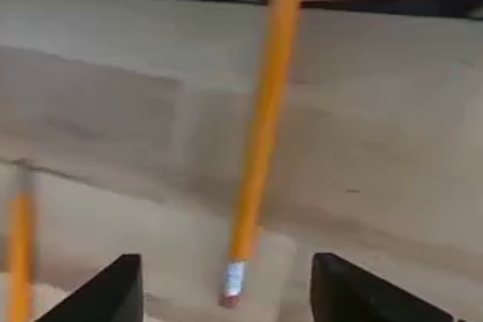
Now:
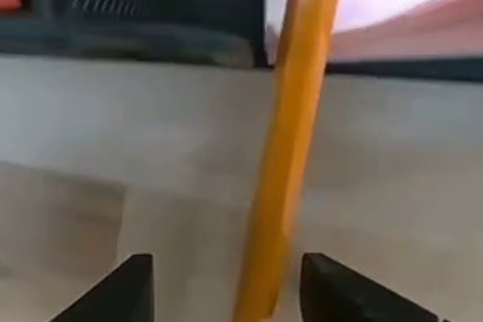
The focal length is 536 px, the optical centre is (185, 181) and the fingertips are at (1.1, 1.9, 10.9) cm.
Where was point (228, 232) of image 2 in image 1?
[242, 110]
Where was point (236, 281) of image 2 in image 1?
[246, 144]
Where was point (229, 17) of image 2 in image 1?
out of view
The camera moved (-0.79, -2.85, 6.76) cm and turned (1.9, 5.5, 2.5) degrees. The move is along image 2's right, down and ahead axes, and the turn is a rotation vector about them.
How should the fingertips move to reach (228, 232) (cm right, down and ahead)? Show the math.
Match in image 1: (242, 110)
Lens distortion: small
Without the rotation = (242, 110) rotated by (-1.9, -5.5, -2.5) degrees = (187, 127)
Shift in y = 127 − 232 = -105 px
Pixels from centre = 127 − 181 = -54 px
Depth = (focal length × move down − pixels from centre × move ahead) / shift = (536 × (-2.85) − (-54) × 6.76) / (-105) = (-1527.6 − (-365.04)) / (-105) = -1162.56 / (-105) = 11.1 cm
Right of the camera = (x − centre x) × depth / focal length = (228 − 185) × 11.1 / 536 = 0.9 cm
Down from the camera = (y − centre y) × depth / focal length = (232 − 181) × 11.1 / 536 = 1.1 cm
Offset = (right, down, depth) − fingertips = (0.9, 1.1, 11.1) − (1.1, 1.9, 10.9) = (-0.2, -0.8, 0.2) cm
Between the fingers? yes
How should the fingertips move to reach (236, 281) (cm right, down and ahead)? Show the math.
Match in image 1: (246, 144)
Lens distortion: small
Without the rotation = (246, 144) rotated by (-1.9, -5.5, -2.5) degrees = (193, 161)
Shift in y = 161 − 281 = -120 px
Pixels from centre = 161 − 181 = -20 px
Depth = (focal length × move down − pixels from centre × move ahead) / shift = (536 × (-2.85) − (-20) × 6.76) / (-120) = (-1527.6 − (-135.2)) / (-120) = -1392.4 / (-120) = 11.6 cm
Right of the camera = (x − centre x) × depth / focal length = (236 − 185) × 11.6 / 536 = 1.1 cm
Down from the camera = (y − centre y) × depth / focal length = (281 − 181) × 11.6 / 536 = 2.2 cm
Offset = (right, down, depth) − fingertips = (1.1, 2.2, 11.6) − (1.1, 1.9, 10.9) = (0.0, 0.3, 0.7) cm
Between the fingers? maybe
